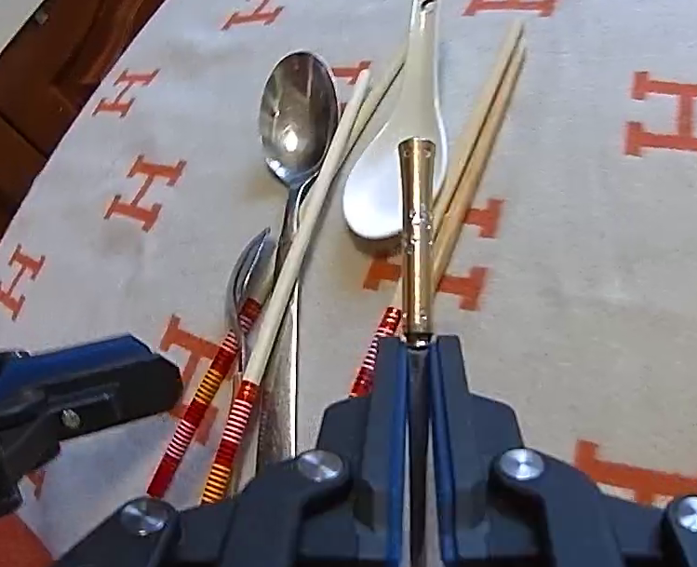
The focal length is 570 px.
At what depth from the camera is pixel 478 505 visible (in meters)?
0.079

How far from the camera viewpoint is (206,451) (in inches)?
8.20

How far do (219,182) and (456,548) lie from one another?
0.761 feet

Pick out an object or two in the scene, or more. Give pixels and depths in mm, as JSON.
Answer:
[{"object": "gold handle", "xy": [419, 215], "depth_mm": 124}]

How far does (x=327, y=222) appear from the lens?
23.2cm

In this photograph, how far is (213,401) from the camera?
216mm

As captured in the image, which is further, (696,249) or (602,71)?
(602,71)

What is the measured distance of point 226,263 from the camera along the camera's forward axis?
246 millimetres

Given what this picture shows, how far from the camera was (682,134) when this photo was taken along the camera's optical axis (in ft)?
0.590

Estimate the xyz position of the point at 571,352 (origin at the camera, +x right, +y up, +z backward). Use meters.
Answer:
(0.069, -0.023, -0.167)

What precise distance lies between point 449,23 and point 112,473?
0.860 feet

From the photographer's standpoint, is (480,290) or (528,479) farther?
(480,290)

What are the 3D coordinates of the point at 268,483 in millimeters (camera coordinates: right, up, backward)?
(-12, -30, -82)

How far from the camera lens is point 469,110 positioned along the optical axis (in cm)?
22.8

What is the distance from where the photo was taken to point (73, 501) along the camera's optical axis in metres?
0.223

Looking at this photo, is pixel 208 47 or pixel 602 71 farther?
pixel 208 47

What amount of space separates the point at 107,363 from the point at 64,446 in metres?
0.113

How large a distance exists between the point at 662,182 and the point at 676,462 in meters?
0.097
